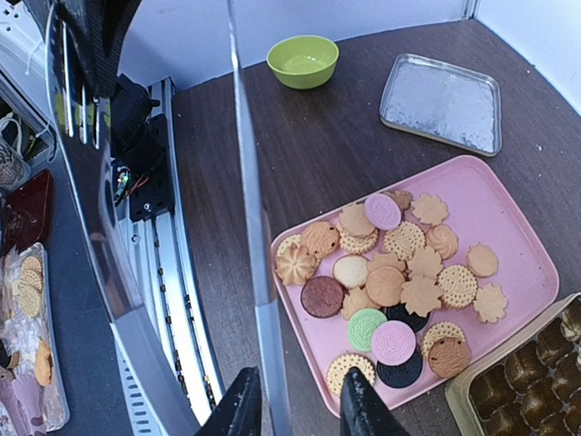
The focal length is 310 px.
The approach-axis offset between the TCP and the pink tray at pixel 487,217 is 23.7 cm.
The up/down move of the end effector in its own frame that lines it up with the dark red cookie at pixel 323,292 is 10.5 cm down.
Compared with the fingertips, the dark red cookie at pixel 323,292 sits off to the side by 2.6 cm right.
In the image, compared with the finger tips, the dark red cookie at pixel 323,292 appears higher.
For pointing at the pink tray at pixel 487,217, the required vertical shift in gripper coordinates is down.
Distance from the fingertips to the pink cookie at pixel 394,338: 20.9 cm.
